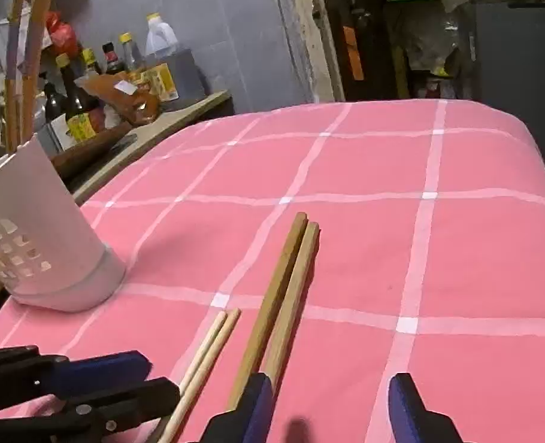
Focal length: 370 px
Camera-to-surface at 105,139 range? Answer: around 24.3 inches
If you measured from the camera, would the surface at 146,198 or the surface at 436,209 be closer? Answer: the surface at 436,209
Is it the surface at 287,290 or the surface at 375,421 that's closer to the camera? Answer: the surface at 375,421
